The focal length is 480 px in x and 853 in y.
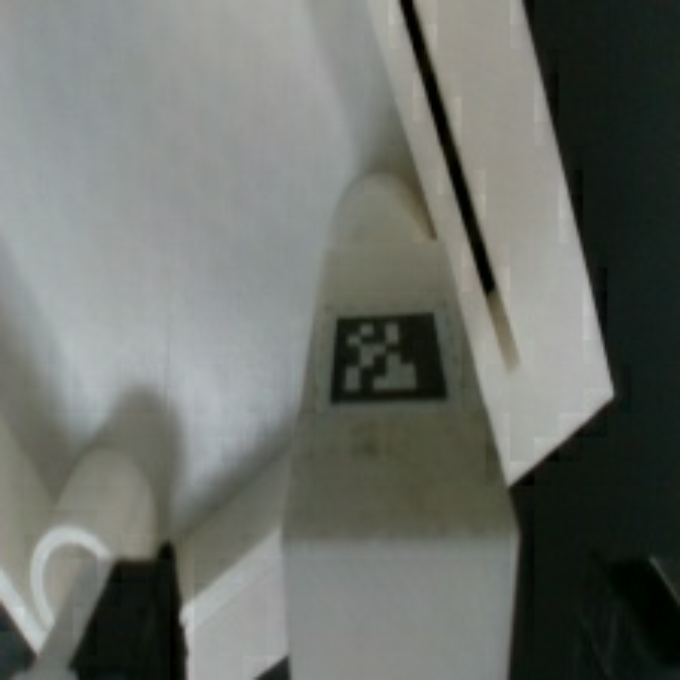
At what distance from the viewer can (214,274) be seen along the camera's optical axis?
154mm

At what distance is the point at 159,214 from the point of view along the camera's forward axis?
0.491 ft

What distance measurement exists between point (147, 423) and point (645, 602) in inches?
5.92

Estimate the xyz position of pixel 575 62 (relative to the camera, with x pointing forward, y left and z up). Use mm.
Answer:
(137, -66, 44)

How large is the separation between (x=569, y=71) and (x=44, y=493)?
0.640 ft

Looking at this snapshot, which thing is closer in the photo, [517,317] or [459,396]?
[459,396]

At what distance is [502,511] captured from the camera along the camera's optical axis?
0.064 m

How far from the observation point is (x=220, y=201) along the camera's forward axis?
0.148 metres

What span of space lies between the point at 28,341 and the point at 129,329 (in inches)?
1.38

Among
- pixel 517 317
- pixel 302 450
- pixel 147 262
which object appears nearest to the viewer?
pixel 302 450

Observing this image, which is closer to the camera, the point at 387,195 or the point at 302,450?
the point at 302,450

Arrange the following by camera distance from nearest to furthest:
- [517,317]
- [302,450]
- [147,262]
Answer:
[302,450]
[517,317]
[147,262]

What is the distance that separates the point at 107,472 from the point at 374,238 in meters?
0.108

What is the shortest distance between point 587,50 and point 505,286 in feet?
0.159

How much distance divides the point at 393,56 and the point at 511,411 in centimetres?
6.4

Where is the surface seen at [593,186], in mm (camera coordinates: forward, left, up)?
(147, -76, 25)

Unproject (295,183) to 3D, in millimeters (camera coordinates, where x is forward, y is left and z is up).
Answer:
(146, 15, 26)

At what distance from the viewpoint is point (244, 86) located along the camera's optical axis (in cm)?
13.9

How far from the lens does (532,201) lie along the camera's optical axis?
11.9 centimetres

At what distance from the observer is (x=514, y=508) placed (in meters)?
0.179

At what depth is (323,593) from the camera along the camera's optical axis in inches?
2.55

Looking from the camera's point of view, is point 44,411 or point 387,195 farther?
point 44,411

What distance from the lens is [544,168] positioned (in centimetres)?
11.7
